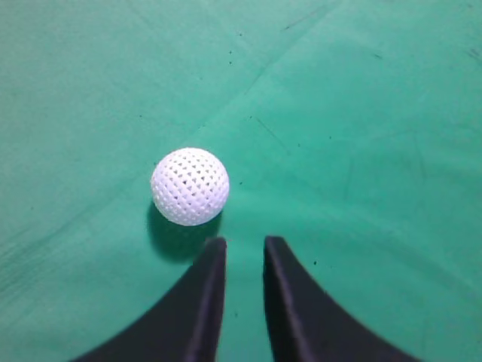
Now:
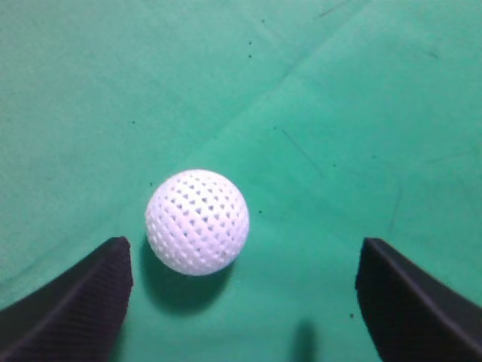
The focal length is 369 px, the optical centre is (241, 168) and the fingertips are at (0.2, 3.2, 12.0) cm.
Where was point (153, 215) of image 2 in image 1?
[156, 179]
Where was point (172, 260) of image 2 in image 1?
[170, 211]
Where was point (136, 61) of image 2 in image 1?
[142, 69]
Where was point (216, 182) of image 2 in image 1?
[203, 155]
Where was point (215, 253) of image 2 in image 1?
[202, 205]
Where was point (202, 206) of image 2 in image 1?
[192, 171]
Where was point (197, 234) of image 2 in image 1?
[189, 190]
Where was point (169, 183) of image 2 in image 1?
[168, 157]
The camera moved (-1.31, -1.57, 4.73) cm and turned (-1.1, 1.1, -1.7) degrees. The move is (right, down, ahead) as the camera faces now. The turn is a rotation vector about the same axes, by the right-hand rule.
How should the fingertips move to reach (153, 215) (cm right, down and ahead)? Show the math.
Same point in image 1: (156, 179)
Lens distortion: small
Without the rotation = (156, 179) rotated by (1.1, -1.1, 1.7) degrees = (148, 169)
Disparity in y = 169 − 215 = -46 px
Pixels from centre = 169 − 168 = 1 px
Depth = (focal length × move down − pixels from centre × move ahead) ÷ disparity = (369 × (-1.57) − 1 × 4.73) ÷ (-46) = (-579.33 − 4.73) ÷ (-46) = -584.06 ÷ (-46) = 12.7 cm
Right of the camera = (x − centre x) × depth ÷ focal length = (153 − 241) × 12.7 ÷ 369 = -3.0 cm
Down from the camera = (y − centre y) × depth ÷ focal length = (215 − 168) × 12.7 ÷ 369 = 1.6 cm
Offset = (right, down, depth) − fingertips = (-3.0, 1.6, 12.7) − (0.2, 3.2, 12.0) = (-3.2, -1.6, 0.7) cm
Between the fingers? maybe
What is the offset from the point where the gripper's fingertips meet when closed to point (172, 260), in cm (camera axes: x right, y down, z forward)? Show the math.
Same point in image 1: (170, 211)
Lens distortion: small
Without the rotation = (170, 211) rotated by (1.1, -1.1, 1.7) degrees = (162, 202)
Disparity in y = 202 − 260 = -58 px
Pixels from centre = 202 − 168 = 34 px
Depth = (focal length × move down − pixels from centre × move ahead) ÷ disparity = (369 × (-1.57) − 34 × 4.73) ÷ (-58) = (-579.33 − 160.82) ÷ (-58) = -740.15 ÷ (-58) = 12.8 cm
Right of the camera = (x − centre x) × depth ÷ focal length = (172 − 241) × 12.8 ÷ 369 = -2.4 cm
Down from the camera = (y − centre y) × depth ÷ focal length = (260 − 168) × 12.8 ÷ 369 = 3.2 cm
Offset = (right, down, depth) − fingertips = (-2.4, 3.2, 12.8) − (0.2, 3.2, 12.0) = (-2.6, 0.0, 0.8) cm
Between the fingers? maybe
